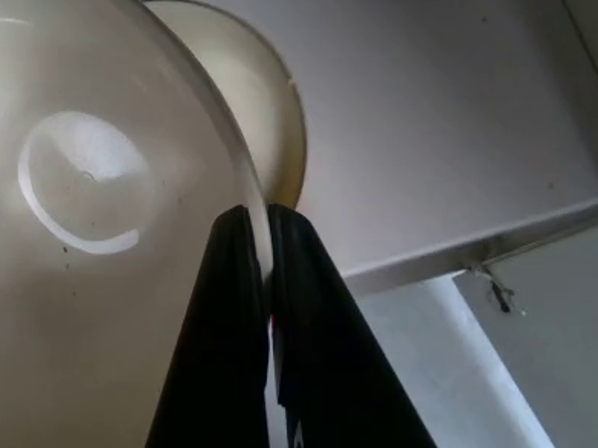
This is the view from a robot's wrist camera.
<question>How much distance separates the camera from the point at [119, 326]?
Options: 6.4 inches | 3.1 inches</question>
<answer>6.4 inches</answer>
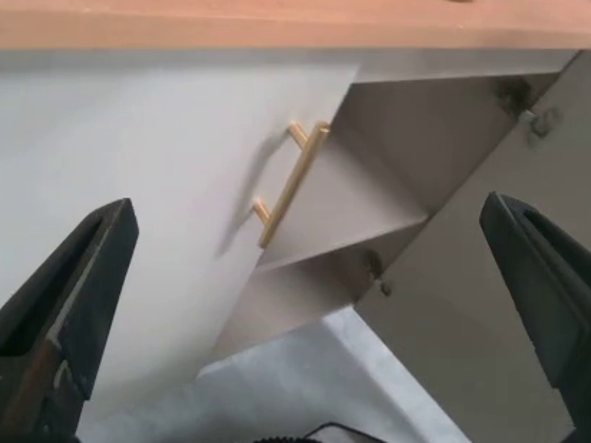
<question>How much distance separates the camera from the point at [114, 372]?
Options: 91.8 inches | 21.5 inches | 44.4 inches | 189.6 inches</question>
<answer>21.5 inches</answer>
